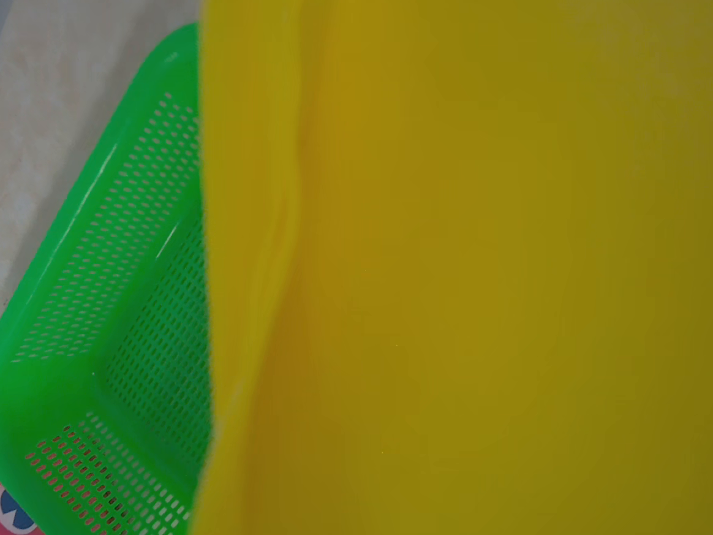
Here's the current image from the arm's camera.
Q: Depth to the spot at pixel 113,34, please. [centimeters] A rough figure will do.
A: 37 centimeters
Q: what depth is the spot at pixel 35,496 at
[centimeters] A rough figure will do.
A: 31 centimeters
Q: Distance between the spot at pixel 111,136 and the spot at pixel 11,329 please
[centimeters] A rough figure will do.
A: 16 centimeters
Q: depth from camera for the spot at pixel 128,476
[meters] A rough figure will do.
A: 0.35 meters
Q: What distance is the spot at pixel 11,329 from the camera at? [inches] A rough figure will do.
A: 11 inches
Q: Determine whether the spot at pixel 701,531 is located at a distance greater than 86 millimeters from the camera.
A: Yes
